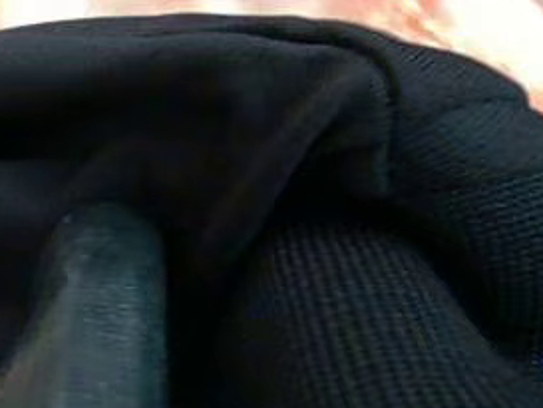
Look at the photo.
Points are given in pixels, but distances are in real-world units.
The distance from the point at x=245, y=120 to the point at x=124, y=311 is 1 inch.
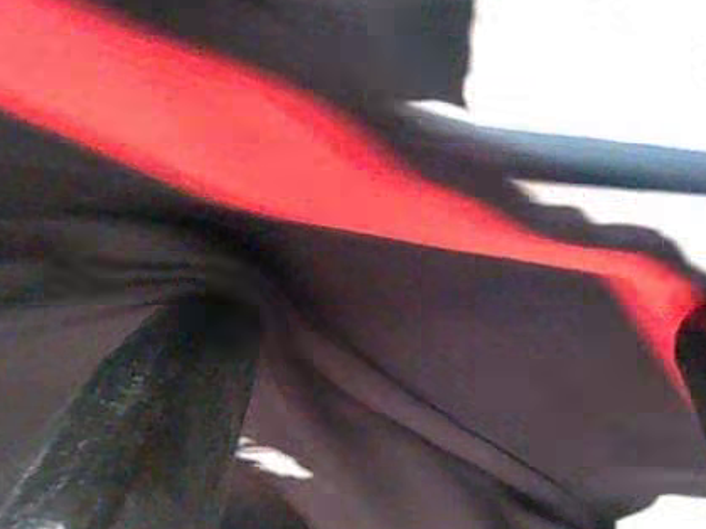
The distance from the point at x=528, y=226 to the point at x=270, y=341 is 2 inches.
